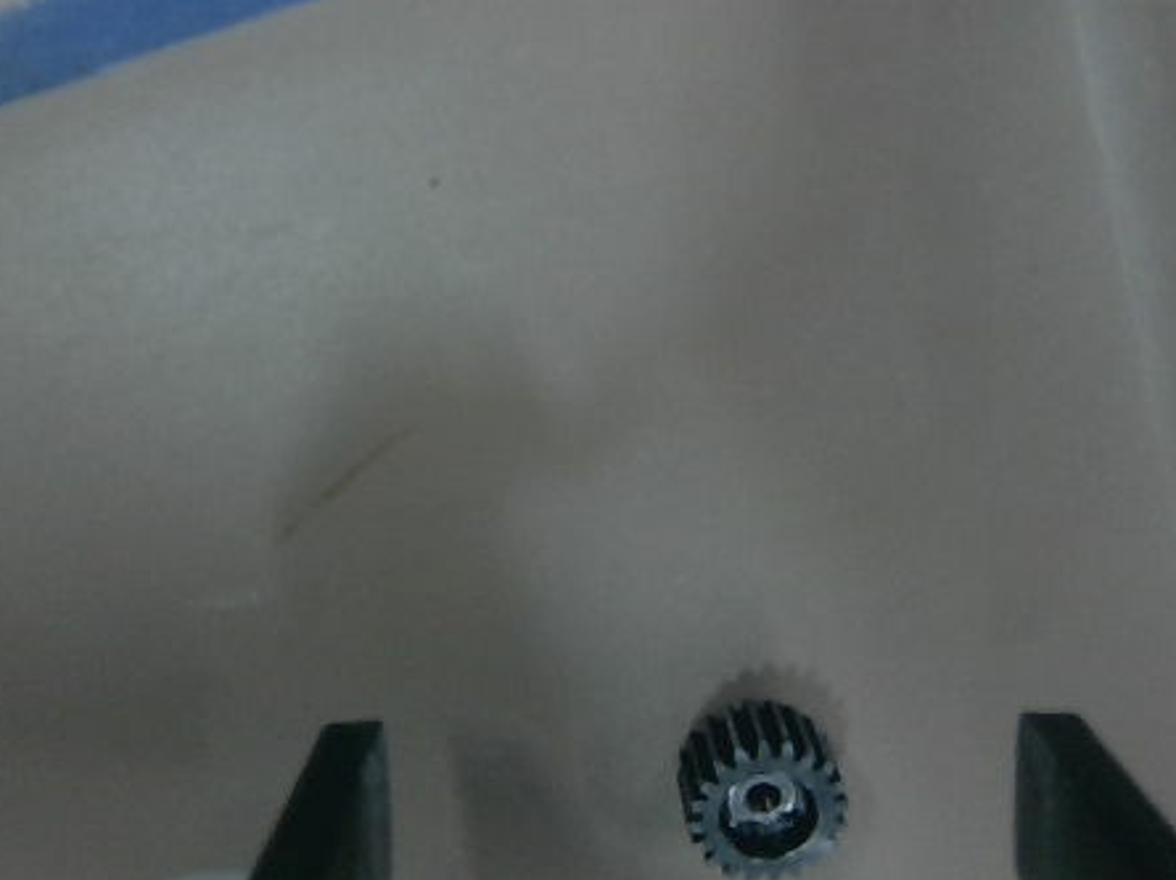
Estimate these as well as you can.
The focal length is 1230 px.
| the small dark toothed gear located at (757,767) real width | 0.8 inches |
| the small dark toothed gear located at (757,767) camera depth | 6.4 inches |
